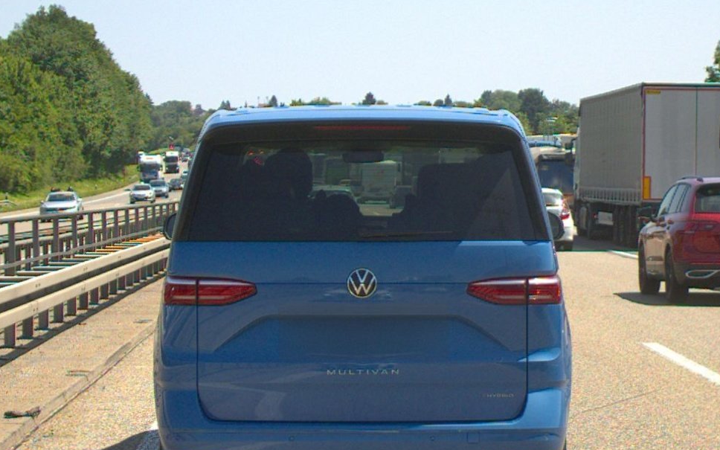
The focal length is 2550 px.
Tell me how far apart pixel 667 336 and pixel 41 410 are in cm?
1029

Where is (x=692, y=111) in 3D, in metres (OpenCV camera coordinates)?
(7.77, -2.65, 59.67)

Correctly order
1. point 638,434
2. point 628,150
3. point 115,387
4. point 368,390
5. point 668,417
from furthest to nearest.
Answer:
point 628,150, point 115,387, point 668,417, point 638,434, point 368,390

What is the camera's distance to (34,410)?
51.8 feet

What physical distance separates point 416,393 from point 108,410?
6.16m

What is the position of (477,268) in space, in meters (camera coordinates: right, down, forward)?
(0.50, 0.19, 10.85)

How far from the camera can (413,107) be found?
11.4 m

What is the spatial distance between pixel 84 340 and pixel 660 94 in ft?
126

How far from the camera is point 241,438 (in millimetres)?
10829

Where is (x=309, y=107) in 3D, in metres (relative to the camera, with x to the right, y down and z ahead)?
(-0.23, -0.53, 11.49)

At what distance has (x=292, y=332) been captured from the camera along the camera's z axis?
35.8 feet

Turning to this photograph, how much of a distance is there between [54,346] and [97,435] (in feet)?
22.3

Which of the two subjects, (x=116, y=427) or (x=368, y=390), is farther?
(x=116, y=427)

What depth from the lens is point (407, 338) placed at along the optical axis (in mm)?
10927

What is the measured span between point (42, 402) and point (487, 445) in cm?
607

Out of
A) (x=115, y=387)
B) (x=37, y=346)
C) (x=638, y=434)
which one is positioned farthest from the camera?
(x=37, y=346)

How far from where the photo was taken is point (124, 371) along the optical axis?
2022 centimetres

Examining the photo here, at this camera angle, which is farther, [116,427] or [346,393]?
[116,427]

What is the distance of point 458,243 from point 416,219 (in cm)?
24

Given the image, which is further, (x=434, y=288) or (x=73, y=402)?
(x=73, y=402)

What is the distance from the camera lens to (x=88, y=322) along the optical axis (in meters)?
25.2

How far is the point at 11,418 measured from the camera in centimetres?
1535

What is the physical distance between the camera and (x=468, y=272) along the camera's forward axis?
35.6ft
